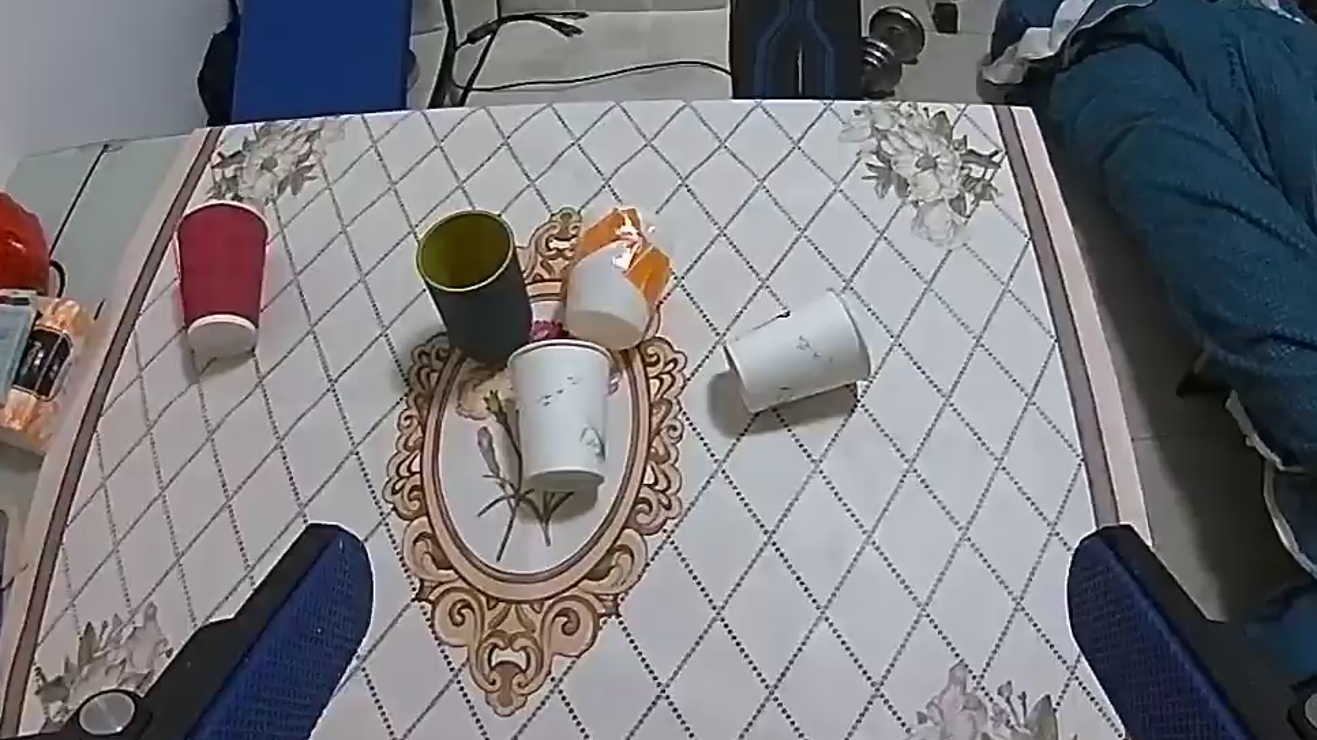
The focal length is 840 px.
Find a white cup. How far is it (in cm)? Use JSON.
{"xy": [563, 412], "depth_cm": 55.4}
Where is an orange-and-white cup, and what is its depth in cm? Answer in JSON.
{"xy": [621, 280], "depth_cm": 61.5}
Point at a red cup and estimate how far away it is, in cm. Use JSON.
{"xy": [222, 275], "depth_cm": 61.4}
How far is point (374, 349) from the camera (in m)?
0.65
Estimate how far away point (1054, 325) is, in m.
0.67
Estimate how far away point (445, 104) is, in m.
1.32
